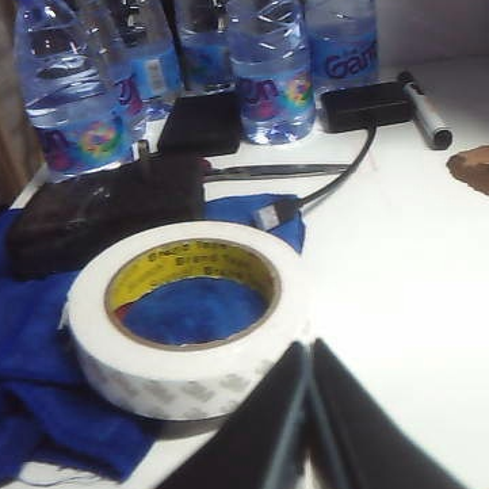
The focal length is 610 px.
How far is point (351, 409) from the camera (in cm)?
7.0
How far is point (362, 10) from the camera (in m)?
0.543
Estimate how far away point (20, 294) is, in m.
0.361
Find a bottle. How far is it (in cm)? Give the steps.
Pixel: (268, 42)
Endpoints: (230, 42), (303, 31)
Span in pixels = sqrt((303 - 230)^2 + (42 - 31)^2) = 74 px
Physical span ≈ 6.0 cm
Depth = focal length * physical span / span in pixels = 610 * 6.0 / 74 = 49.5 cm
